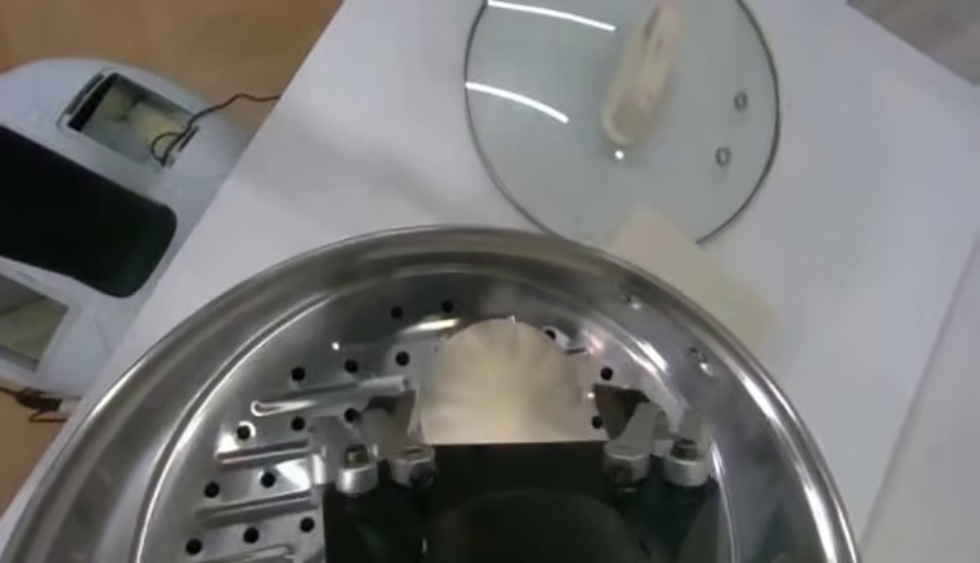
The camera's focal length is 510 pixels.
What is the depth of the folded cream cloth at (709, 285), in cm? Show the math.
Real span ≈ 16.1 cm
Edge pixels: (623, 224), (775, 331)
Apparent span = √((775 − 623)² + (331 − 224)²) = 186 px
Depth = focal length × real span / apparent span = 510 × 16.1 / 186 = 44.1 cm
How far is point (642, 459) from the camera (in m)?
0.15
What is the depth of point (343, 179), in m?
0.39
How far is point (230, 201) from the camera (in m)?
0.37
